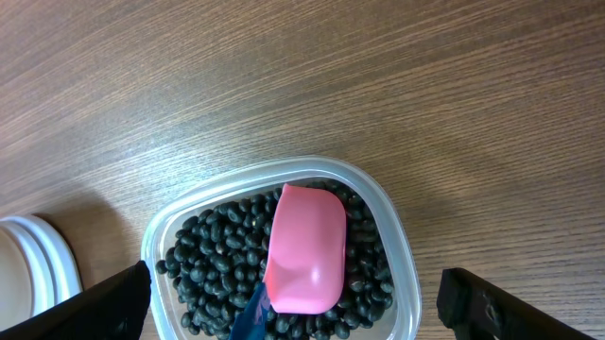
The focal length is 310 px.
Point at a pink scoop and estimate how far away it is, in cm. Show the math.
Position in the image: (305, 263)
Opposite edges: (298, 313), (317, 190)
Apparent span = √((317 − 298)² + (313 − 190)²) = 124 px
Physical span ≈ 6.6 cm
Distance = focal length × physical span / apparent span = 310 × 6.6 / 124 = 16.5 cm
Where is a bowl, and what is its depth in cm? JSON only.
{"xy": [249, 180], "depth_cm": 17.4}
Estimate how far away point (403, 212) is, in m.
0.211
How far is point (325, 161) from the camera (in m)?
0.156
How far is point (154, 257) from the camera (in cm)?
19.8
